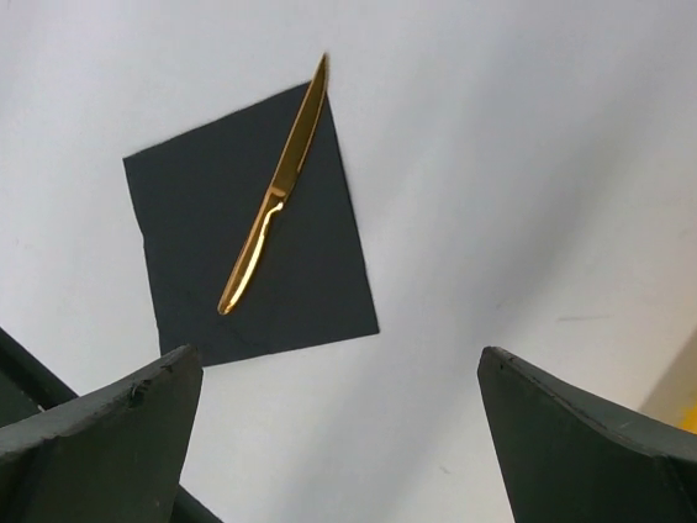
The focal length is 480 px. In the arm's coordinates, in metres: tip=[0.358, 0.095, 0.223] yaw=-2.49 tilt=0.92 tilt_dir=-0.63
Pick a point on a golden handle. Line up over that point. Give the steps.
Golden handle: pixel (241, 276)
Going straight down, the gripper lands at: (444, 317)
Gap right in the picture ≈ -0.165 m
Gap up in the picture ≈ 0.031 m
Picture right, in the arm's axes = (cos(yaw), sin(yaw)) = (cos(-2.49), sin(-2.49)) = (-0.795, -0.606)
Picture up, in the arm's axes = (-sin(yaw), cos(yaw)) = (0.606, -0.795)
Move = gap right × picture right + gap up × picture up = -0.165 × (-0.795, -0.606) + 0.031 × (0.606, -0.795) = (0.150, 0.075) m
New position = tip + move = (0.358, 0.095) + (0.150, 0.075) = (0.508, 0.170) m
Distance to move = √(0.150² + 0.075²) = 0.168 m
Lined up before moving (within 0.02 m)? 0.168 ≥ 0.02, so no
